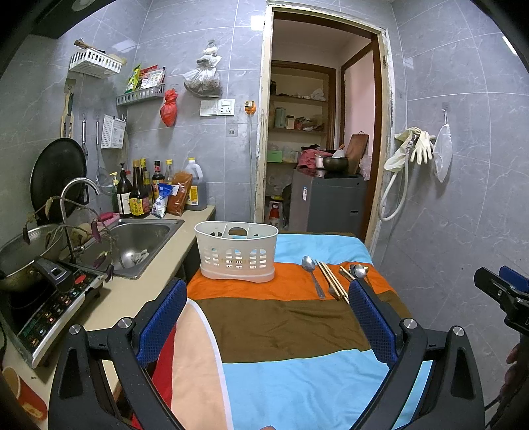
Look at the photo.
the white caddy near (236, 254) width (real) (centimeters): 17.7
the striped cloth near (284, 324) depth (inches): 13.9
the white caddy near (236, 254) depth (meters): 0.440
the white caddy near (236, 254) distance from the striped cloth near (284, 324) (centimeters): 18.2
